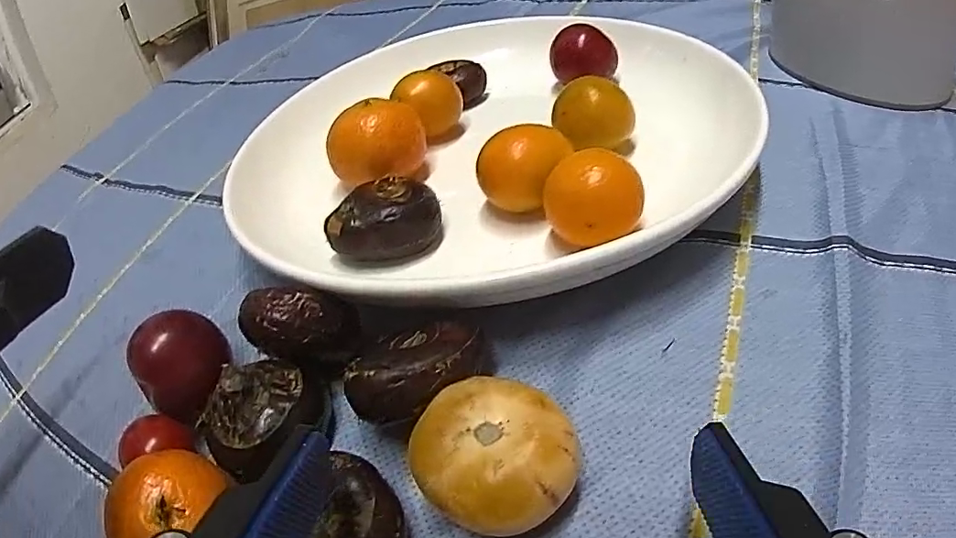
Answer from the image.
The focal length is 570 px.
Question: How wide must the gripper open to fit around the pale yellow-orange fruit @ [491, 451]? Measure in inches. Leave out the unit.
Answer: 1.6

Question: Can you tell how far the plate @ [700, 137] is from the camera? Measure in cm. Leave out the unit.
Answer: 24.8

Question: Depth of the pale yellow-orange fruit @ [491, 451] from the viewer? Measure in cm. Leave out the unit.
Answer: 12.8

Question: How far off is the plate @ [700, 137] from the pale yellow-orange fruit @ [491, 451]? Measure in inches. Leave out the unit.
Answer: 7.3

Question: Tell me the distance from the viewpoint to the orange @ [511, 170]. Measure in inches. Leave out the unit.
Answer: 8.2

